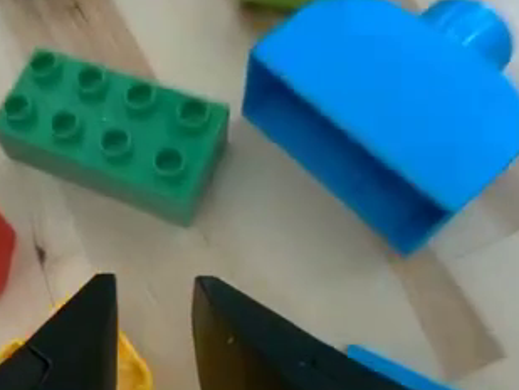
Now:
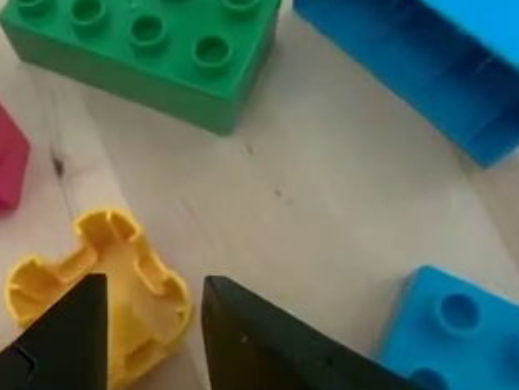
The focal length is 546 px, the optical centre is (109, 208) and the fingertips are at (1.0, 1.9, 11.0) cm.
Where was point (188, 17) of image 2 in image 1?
[150, 131]
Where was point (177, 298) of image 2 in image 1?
[140, 376]
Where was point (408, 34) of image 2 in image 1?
[336, 144]
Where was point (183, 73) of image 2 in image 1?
[146, 179]
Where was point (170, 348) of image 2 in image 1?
out of view
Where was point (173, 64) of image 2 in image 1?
[137, 171]
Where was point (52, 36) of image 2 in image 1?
[35, 143]
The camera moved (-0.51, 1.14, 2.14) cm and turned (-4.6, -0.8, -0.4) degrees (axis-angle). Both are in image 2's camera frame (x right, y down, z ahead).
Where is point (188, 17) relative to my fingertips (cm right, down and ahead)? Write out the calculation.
In image 1: (150, 131)
Lens distortion: small
Corrected for the turn = (150, 131) rotated by (4.6, 0.8, 0.4) degrees = (159, 86)
Shift in y = 86 - 17 = 69 px
Pixels from centre = 86 - 208 = -122 px
Depth = (focal length · move down - pixels from centre · move ahead) / shift = (546 · 1.14 - (-122) · 2.14) / 69 = (622.44 - (-261.08)) / 69 = 883.52 / 69 = 12.8 cm
Right of the camera = (x - centre x) · depth / focal length = (188 - 109) · 12.8 / 546 = 1.9 cm
Down from the camera = (y - centre y) · depth / focal length = (17 - 208) · 12.8 / 546 = -4.5 cm
From the fingertips = (right, down, depth) - fingertips = (1.9, -4.5, 12.8) - (1.0, 1.9, 11.0) = (0.9, -6.4, 1.8) cm
Between the fingers? no
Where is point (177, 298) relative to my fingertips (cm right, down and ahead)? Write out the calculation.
In image 1: (140, 376)
Lens distortion: small
Corrected for the turn = (140, 376) rotated by (4.6, 0.8, 0.4) degrees = (146, 329)
Shift in x = 146 - 177 = -31 px
Pixels from centre = 146 - 109 = 37 px
Depth = (focal length · move right - pixels from centre · move ahead) / shift = (546 · (-0.51) - 37 · 2.14) / (-31) = (-278.46 - 79.18) / (-31) = -357.64 / (-31) = 11.5 cm
Right of the camera = (x - centre x) · depth / focal length = (177 - 109) · 11.5 / 546 = 1.4 cm
Down from the camera = (y - centre y) · depth / focal length = (298 - 208) · 11.5 / 546 = 1.9 cm
From the fingertips = (right, down, depth) - fingertips = (1.4, 1.9, 11.5) - (1.0, 1.9, 11.0) = (0.4, 0.0, 0.5) cm
Between the fingers? maybe
